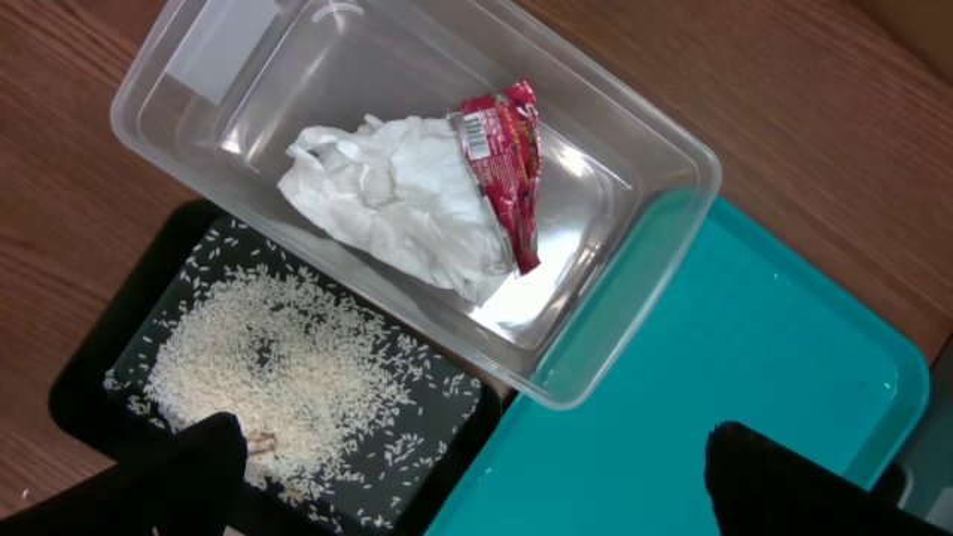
Depth-wise, along the approach, the napkin seen at x=396, y=201 lies in front of the fingers by 25.9 centimetres.
To be in line with the black tray seen at x=90, y=395, the fingertips should slide 29.0 centimetres left.
The left/right gap between the gripper fingers and the napkin seen at x=396, y=201 measures 5.8 centimetres left.
To be level with the black tray seen at x=90, y=395, the gripper must still advance 20.7 centimetres.
